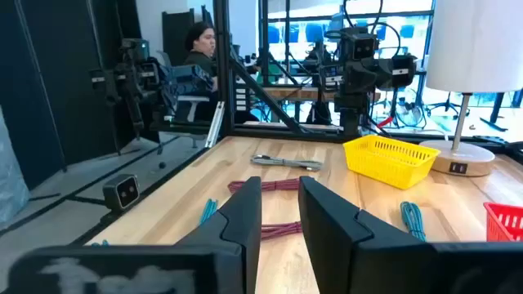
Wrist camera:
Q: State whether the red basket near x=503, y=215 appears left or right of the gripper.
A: right
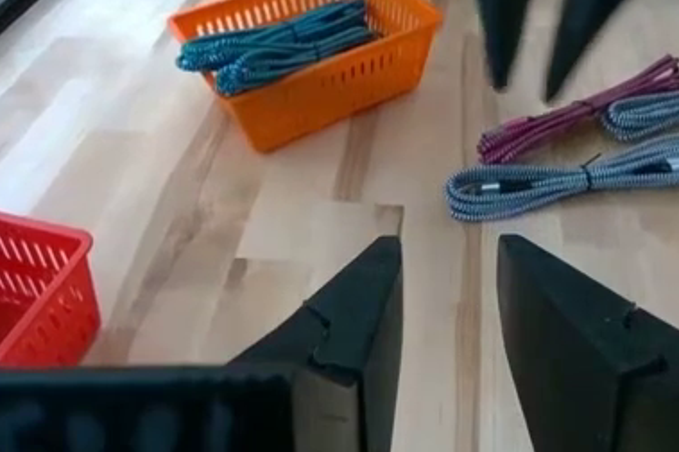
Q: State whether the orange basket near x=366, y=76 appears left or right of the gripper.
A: left
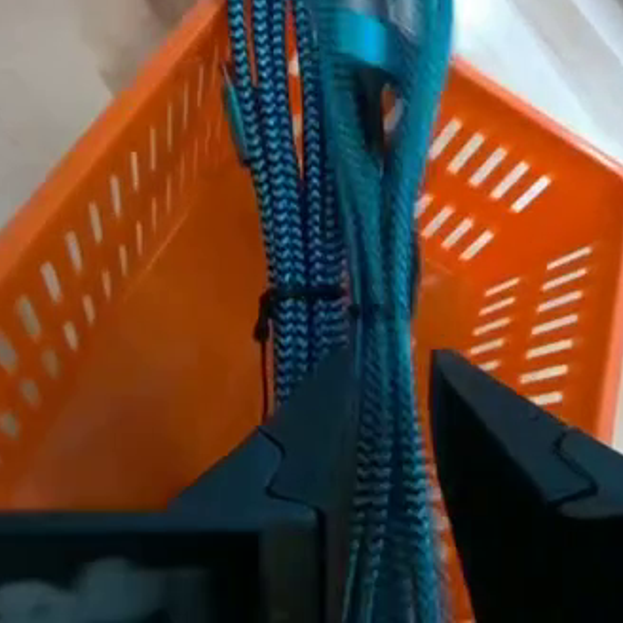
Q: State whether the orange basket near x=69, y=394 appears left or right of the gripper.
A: left
